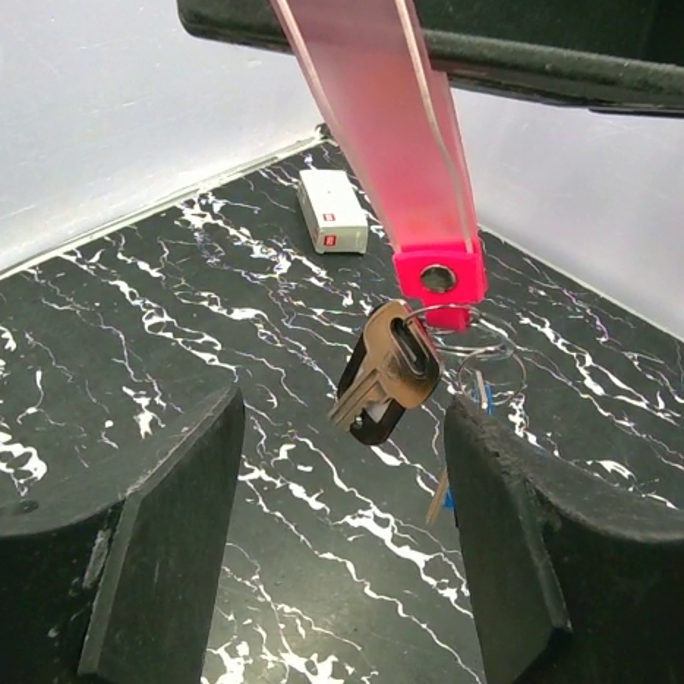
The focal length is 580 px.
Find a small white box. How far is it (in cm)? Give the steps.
Pixel: (337, 223)
Edges: (305, 220), (359, 203)
Size in pixels = sqrt((359 - 305)^2 + (220 - 203)^2) = 57 px
Real size ≈ 6.2 cm
Distance from the camera = focal length * real size / size in pixels = 580 * 6.2 / 57 = 63.1 cm
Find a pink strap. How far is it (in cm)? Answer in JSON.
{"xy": [353, 31], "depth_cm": 8.1}
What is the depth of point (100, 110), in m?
0.539
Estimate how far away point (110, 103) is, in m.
0.544
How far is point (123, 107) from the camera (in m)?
0.558
